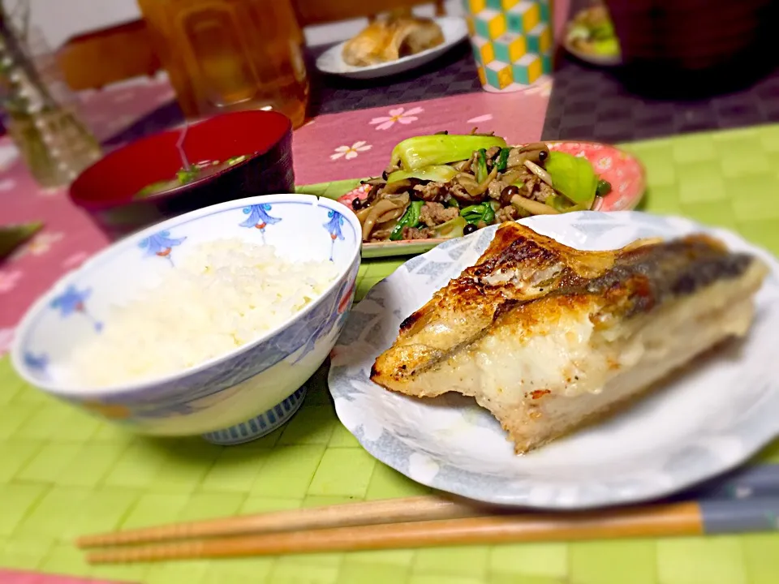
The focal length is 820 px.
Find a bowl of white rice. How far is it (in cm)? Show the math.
Position in the image: (199, 319)
Endpoints: (26, 380), (359, 255)
Size in the image = sqrt((359 - 26)**2 + (380 - 255)**2) = 356 px
Real size ~ 13.5 cm
Depth = focal length * real size / size in the image = 820 * 13.5 / 356 = 31.1 cm
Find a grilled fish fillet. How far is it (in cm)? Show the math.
Position in the image: (569, 327)
Endpoints: (371, 372), (760, 285)
Size in the image = sqrt((760 - 371)**2 + (372 - 285)**2) = 399 px
Real size ~ 13.6 cm
Depth = focal length * real size / size in the image = 820 * 13.6 / 399 = 27.9 cm
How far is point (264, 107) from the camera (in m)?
0.36
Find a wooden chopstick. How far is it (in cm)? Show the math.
Position in the image: (432, 536)
Endpoints: (92, 556), (700, 517)
Size in the image = sqrt((700 - 92)**2 + (556 - 517)**2) = 609 px
Real size ~ 20.0 cm
Depth = focal length * real size / size in the image = 820 * 20.0 / 609 = 26.9 cm
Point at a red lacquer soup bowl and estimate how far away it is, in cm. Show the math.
Position in the image: (204, 186)
Endpoints: (75, 203), (290, 141)
Size in the image = sqrt((290 - 75)**2 + (203 - 141)**2) = 224 px
Real size ~ 9.6 cm
Depth = focal length * real size / size in the image = 820 * 9.6 / 224 = 35.1 cm
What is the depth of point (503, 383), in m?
0.29
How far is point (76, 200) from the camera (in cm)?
30.9
